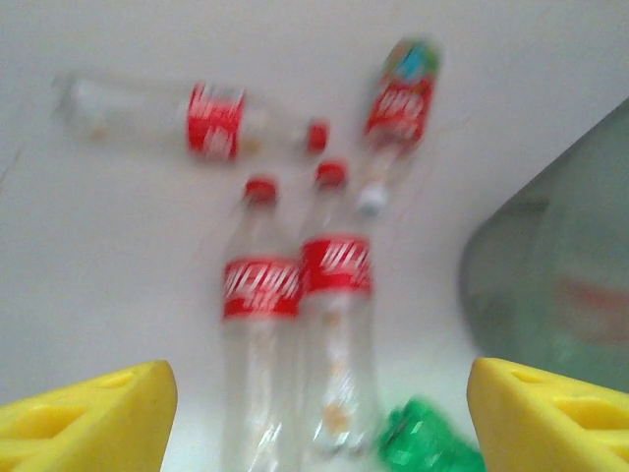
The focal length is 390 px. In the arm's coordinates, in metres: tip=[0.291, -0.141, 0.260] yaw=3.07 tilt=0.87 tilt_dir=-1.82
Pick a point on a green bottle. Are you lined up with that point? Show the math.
Green bottle: at (423, 443)
Going straight down, the gripper lands at: (266, 394)
Error right in the image ≈ 0.112 m
Error up in the image ≈ -0.034 m
Image right, in the arm's axes = (cos(yaw), sin(yaw)) = (cos(3.07), sin(3.07)) = (-0.997, 0.072)
Image up, in the arm's axes = (-sin(yaw), cos(yaw)) = (-0.072, -0.997)
Move = error right · image right + error up · image up = 0.112 · (-0.997, 0.072) + (-0.034) · (-0.072, -0.997) = (-0.109, 0.042) m
Target = tip + move = (0.291, -0.141) + (-0.109, 0.042) = (0.182, -0.099) m
Length of the move = √((-0.109)² + 0.042²) = 0.117 m
Lined up (within 0.02 m)? 0.117 ≥ 0.02, so no
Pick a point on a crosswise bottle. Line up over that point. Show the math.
Crosswise bottle: at (211, 120)
Going straight down, the gripper lands at: (266, 394)
Error right in the image ≈ -0.058 m
Error up in the image ≈ 0.223 m
Image right, in the arm's axes = (cos(yaw), sin(yaw)) = (cos(3.07), sin(3.07)) = (-0.997, 0.072)
Image up, in the arm's axes = (-sin(yaw), cos(yaw)) = (-0.072, -0.997)
Move = error right · image right + error up · image up = -0.058 · (-0.997, 0.072) + 0.223 · (-0.072, -0.997) = (0.042, -0.227) m
Target = tip + move = (0.291, -0.141) + (0.042, -0.227) = (0.333, -0.368) m
Length of the move = √(0.042² + (-0.227)²) = 0.231 m
Lined up before moving (within 0.02 m)? 0.231 ≥ 0.02, so no
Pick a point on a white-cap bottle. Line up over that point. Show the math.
White-cap bottle: at (398, 103)
Going straight down, the gripper lands at: (266, 394)
Error right in the image ≈ 0.117 m
Error up in the image ≈ 0.262 m
Image right, in the arm's axes = (cos(yaw), sin(yaw)) = (cos(3.07), sin(3.07)) = (-0.997, 0.072)
Image up, in the arm's axes = (-sin(yaw), cos(yaw)) = (-0.072, -0.997)
Move = error right · image right + error up · image up = 0.117 · (-0.997, 0.072) + 0.262 · (-0.072, -0.997) = (-0.136, -0.253) m
Target = tip + move = (0.291, -0.141) + (-0.136, -0.253) = (0.155, -0.394) m
Length of the move = √((-0.136)² + (-0.253)²) = 0.287 m
Lined up before moving (within 0.02 m)? 0.287 ≥ 0.02, so no
